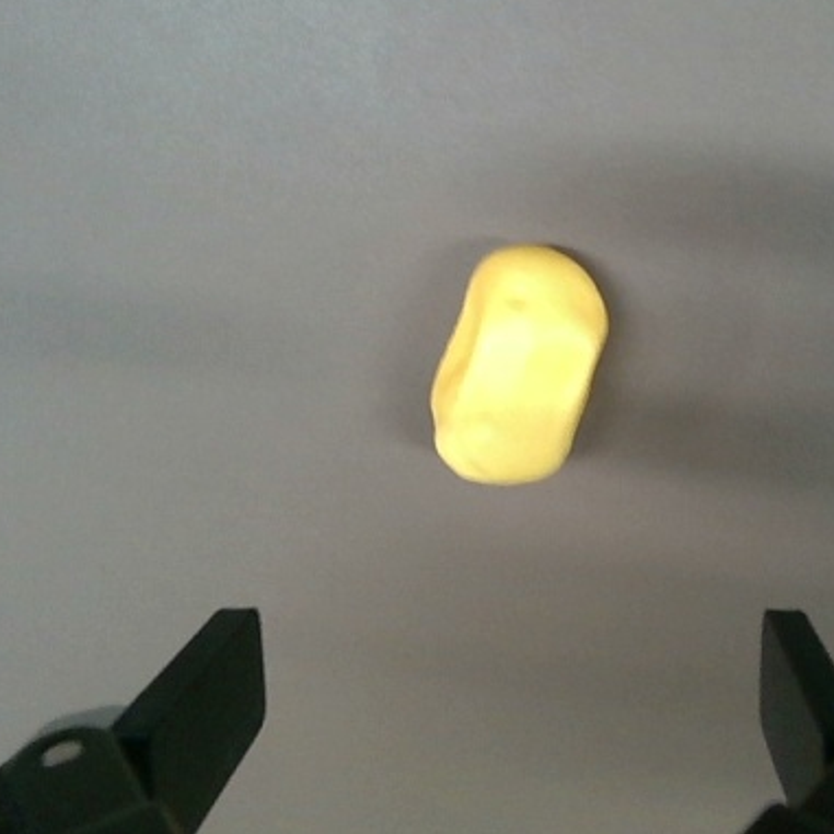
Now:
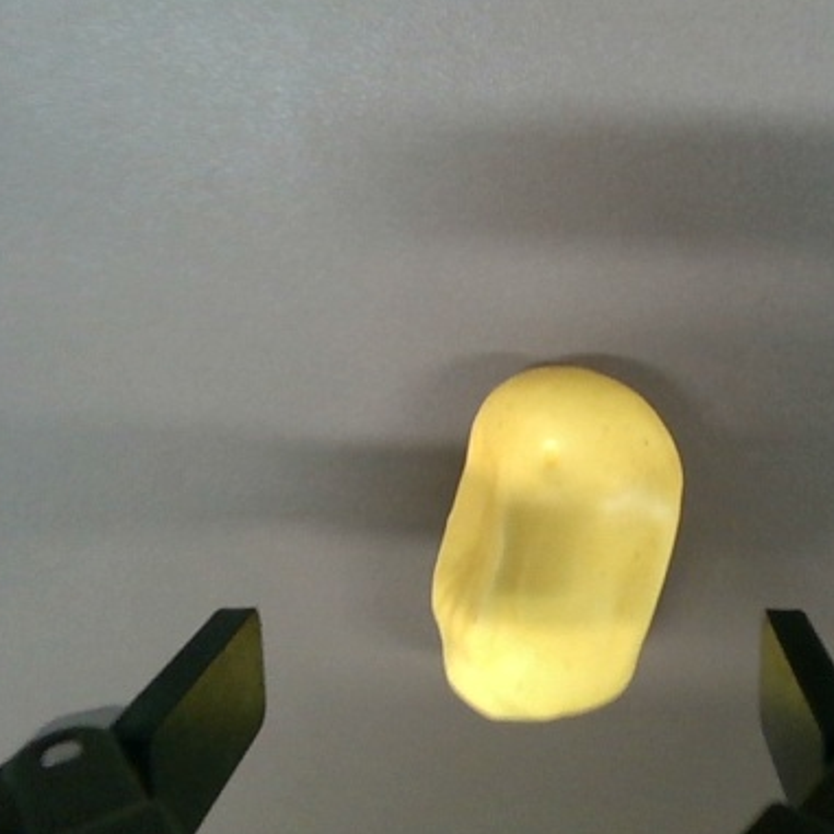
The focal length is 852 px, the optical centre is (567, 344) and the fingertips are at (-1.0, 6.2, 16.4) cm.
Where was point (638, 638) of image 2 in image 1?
[568, 424]
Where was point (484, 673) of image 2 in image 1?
[460, 438]
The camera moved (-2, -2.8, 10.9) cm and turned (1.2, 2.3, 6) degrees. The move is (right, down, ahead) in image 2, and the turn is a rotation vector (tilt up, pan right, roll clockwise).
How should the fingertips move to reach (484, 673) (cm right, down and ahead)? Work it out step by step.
Same point in image 1: (460, 438)
Lens distortion: small
Without the rotation = (460, 438) rotated by (-1.2, -2.3, -6) degrees = (436, 469)
Disparity in y = 469 - 673 = -204 px
Pixels from centre = 469 - 344 = 125 px
Depth = (focal length * move down - pixels from centre * move ahead) / disparity = (852 * (-2.8) - 125 * 10.9) / (-204) = (-2385.6 - 1362.5) / (-204) = -3748.1 / (-204) = 18.4 cm
Right of the camera = (x - centre x) * depth / focal length = (484 - 567) * 18.4 / 852 = -1.8 cm
Down from the camera = (y - centre y) * depth / focal length = (673 - 344) * 18.4 / 852 = 7.1 cm
From the fingertips = (right, down, depth) - fingertips = (-1.8, 7.1, 18.4) - (-1.0, 6.2, 16.4) = (-0.8, 0.9, 2.0) cm
Between the fingers? no
